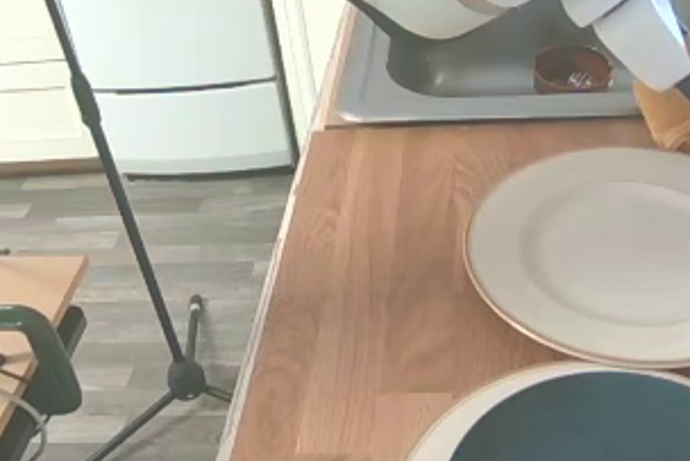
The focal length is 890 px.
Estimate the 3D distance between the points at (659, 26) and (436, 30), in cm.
17.2
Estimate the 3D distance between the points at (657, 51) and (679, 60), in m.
0.019
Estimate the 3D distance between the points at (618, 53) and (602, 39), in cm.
1.6
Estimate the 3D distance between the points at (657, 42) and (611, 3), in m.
0.046
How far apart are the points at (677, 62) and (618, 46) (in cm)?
4.7
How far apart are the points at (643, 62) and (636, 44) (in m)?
0.017
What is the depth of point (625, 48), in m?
0.698
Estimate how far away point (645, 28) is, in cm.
68.7
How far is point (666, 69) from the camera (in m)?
0.699
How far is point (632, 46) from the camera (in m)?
0.696
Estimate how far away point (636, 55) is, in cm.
69.8
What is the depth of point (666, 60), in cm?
69.5
